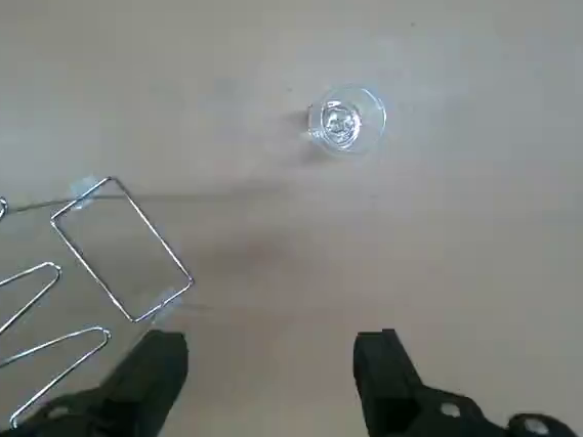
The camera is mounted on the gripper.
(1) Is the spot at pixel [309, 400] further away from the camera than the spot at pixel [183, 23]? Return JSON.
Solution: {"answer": true}
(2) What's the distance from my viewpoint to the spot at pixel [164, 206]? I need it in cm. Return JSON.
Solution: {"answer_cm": 58.1}
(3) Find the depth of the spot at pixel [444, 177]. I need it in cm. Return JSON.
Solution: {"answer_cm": 57.5}
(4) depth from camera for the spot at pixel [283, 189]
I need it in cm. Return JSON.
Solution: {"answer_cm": 57.8}
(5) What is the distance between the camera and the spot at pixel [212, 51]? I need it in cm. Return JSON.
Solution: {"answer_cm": 54.2}
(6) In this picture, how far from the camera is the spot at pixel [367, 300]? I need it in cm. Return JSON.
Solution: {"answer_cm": 61.1}
